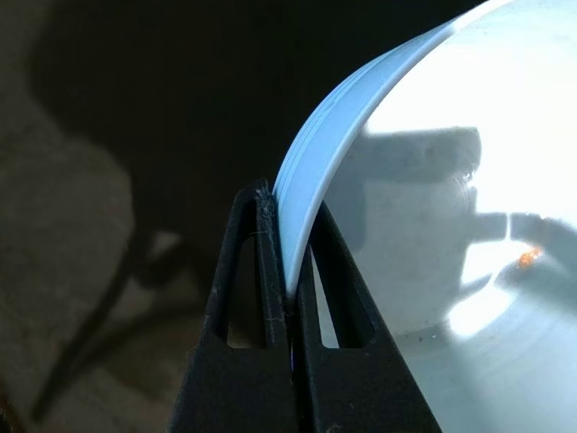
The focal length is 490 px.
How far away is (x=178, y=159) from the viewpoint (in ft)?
0.611

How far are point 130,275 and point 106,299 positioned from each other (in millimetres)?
18

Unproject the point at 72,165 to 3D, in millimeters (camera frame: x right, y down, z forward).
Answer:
(-86, -20, 188)

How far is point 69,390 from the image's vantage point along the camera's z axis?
226 millimetres

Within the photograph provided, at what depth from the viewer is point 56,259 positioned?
0.664ft

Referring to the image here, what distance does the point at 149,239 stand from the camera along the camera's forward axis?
0.647 ft

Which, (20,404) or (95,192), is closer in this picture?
(95,192)

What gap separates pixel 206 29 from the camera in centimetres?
17.3

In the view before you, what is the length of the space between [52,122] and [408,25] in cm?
13.5

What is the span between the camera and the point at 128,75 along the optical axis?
0.177 meters

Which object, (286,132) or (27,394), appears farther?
(27,394)

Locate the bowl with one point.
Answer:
(506, 231)

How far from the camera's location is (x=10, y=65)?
0.576 ft

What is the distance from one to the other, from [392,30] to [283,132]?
5.0 centimetres

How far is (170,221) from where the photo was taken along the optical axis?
0.636 ft

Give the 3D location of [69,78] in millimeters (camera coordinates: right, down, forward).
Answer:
(-82, -52, 177)

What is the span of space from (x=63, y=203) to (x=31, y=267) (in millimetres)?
36
